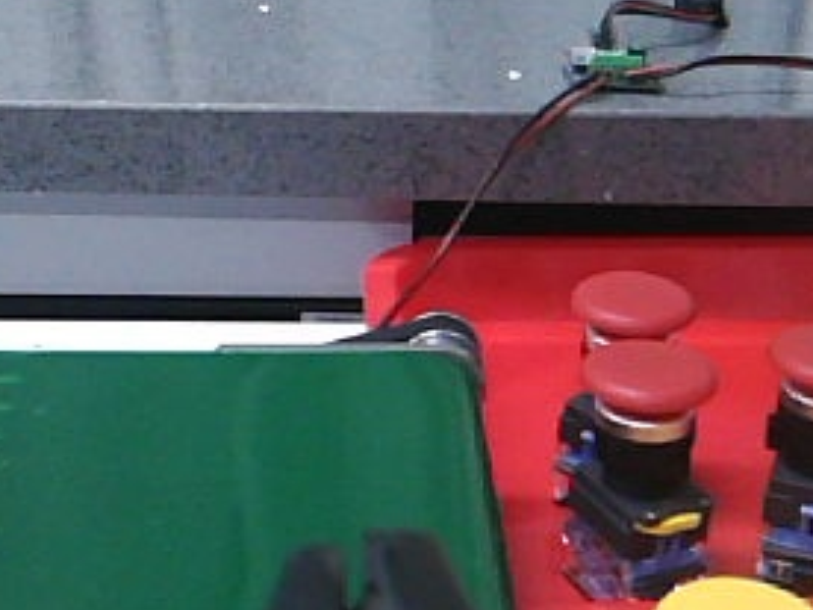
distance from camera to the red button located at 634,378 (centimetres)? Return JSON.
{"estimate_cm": 40.0}

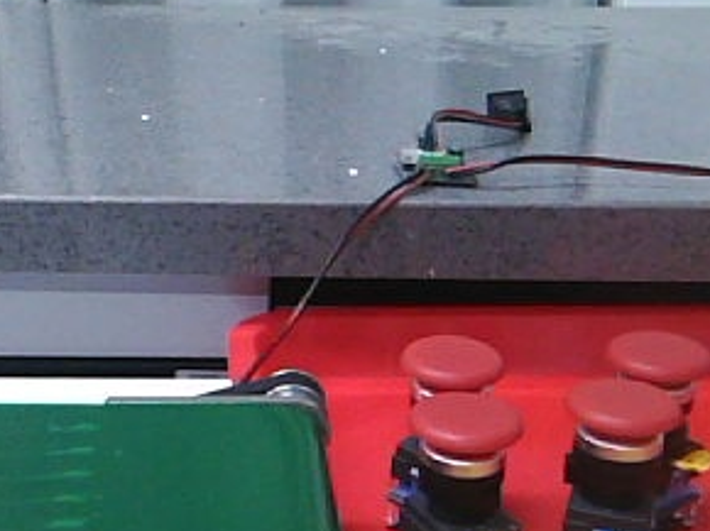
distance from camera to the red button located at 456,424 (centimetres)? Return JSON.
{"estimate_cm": 39.9}

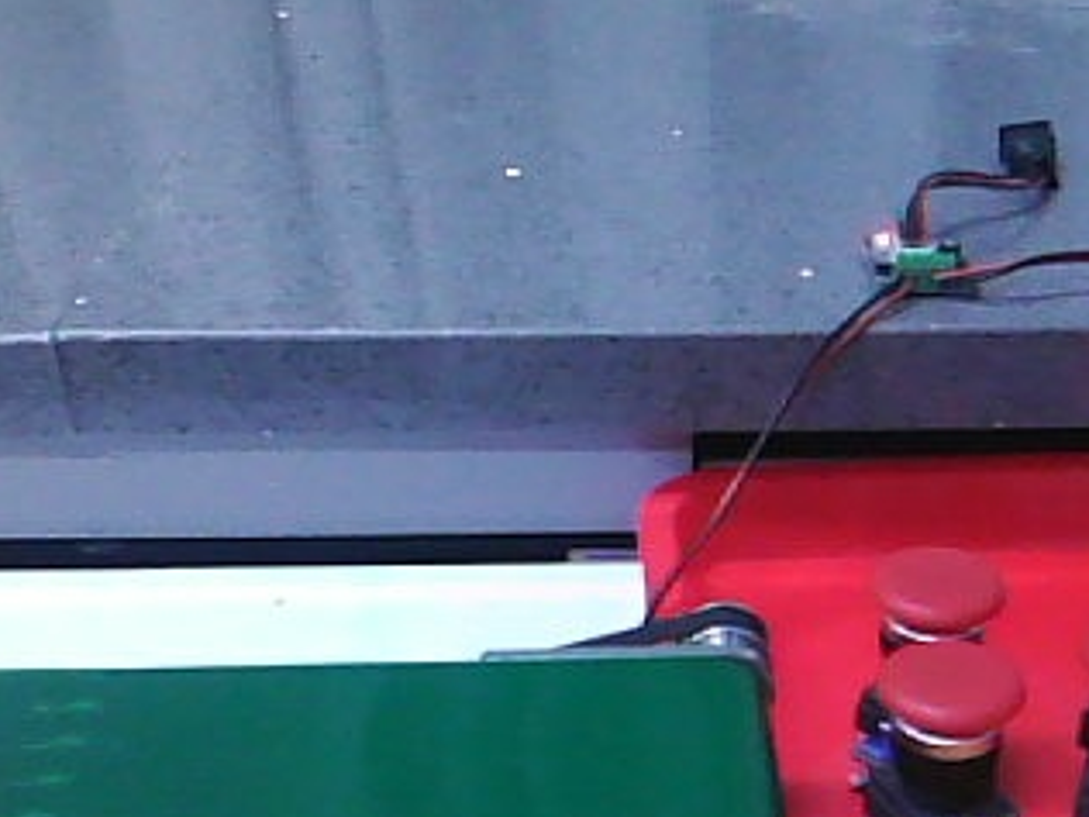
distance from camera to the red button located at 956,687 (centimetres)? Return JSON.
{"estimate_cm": 43.3}

